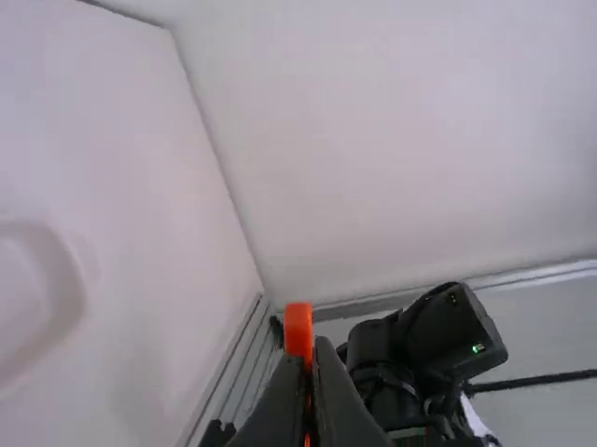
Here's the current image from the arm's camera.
i need the depth for pixel <415, 150> approximately 0.845 meters
i need the depth for pixel <341, 210> approximately 0.919 meters
i need the depth for pixel <436, 255> approximately 0.919 meters
